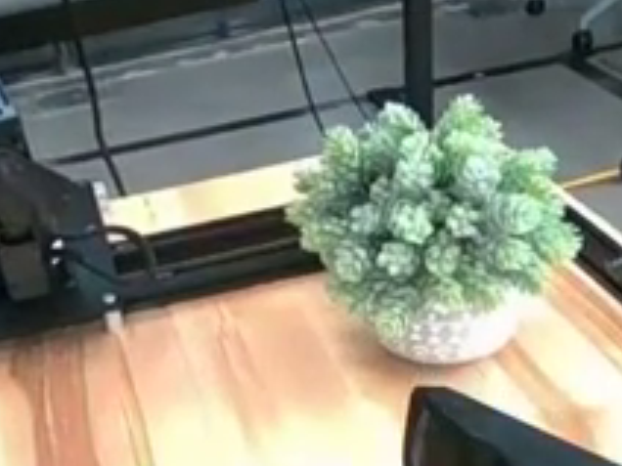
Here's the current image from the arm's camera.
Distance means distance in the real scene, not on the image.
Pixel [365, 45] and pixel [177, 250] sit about 118.4 inches from each other.
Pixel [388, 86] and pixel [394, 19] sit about 26.3 inches from each other.
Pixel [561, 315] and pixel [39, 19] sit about 23.3 inches from each other.
